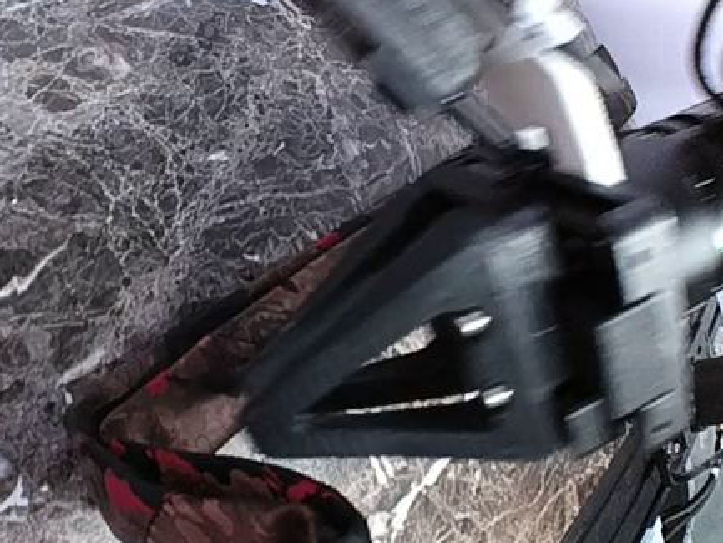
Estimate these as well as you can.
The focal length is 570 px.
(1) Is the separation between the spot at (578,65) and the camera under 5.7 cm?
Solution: no
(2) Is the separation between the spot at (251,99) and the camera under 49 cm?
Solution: yes
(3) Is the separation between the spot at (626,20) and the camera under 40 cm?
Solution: no
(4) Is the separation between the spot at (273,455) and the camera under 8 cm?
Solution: no
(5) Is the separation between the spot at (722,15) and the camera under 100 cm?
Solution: yes
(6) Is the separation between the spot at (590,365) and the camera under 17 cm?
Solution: yes
